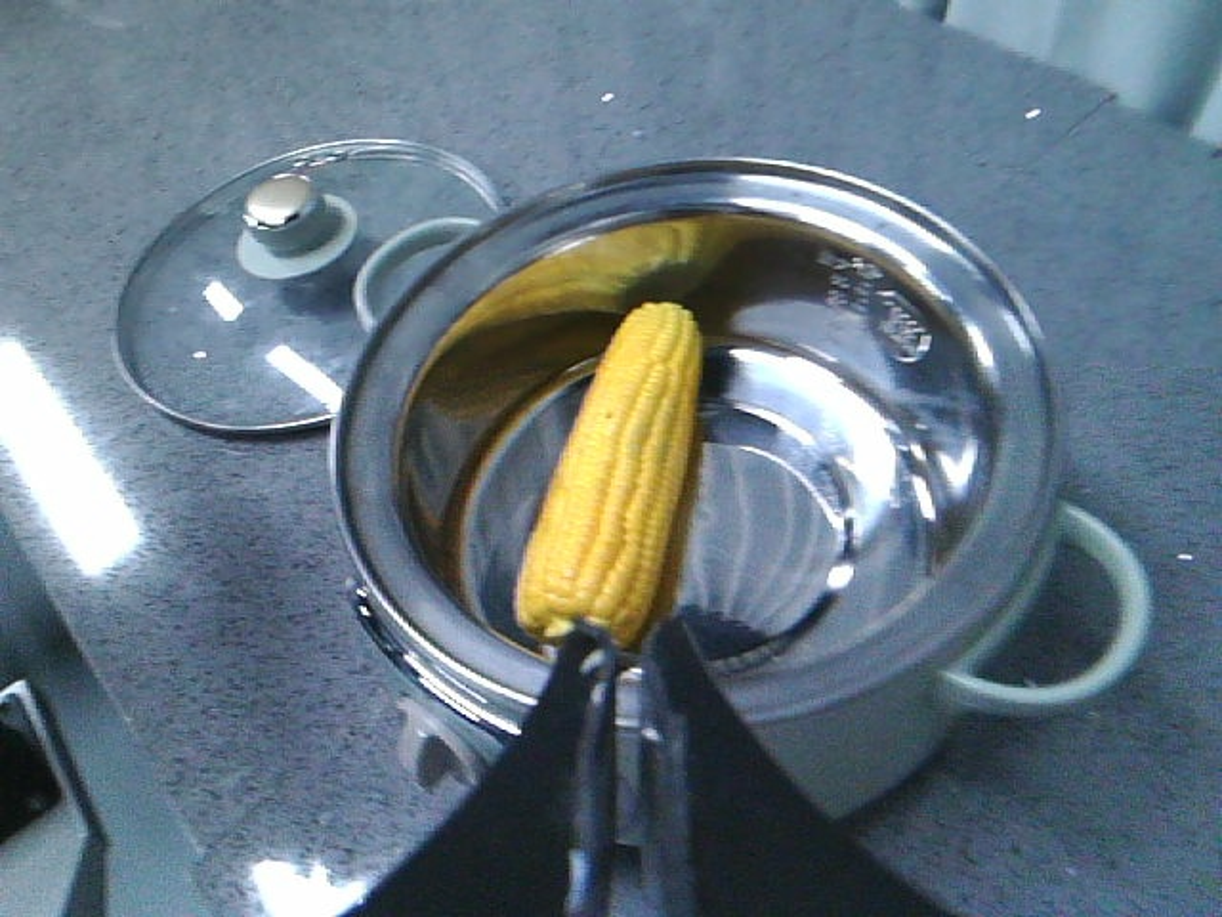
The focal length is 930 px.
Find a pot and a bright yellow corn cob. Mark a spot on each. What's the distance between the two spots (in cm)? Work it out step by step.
Pot: at (881, 520), depth ≈ 38.2 cm
Bright yellow corn cob: at (596, 549), depth ≈ 32.6 cm
Offset across the image ≈ 11.5 cm
Depth offset = 38.2 − 32.6 = 5.6 cm
Distance = √(offset across the image² + depth offset²) = √(11.5² + 5.6²) = 12.8 cm
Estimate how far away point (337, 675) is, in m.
0.416
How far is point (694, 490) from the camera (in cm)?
41.9
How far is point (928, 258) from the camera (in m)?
0.348
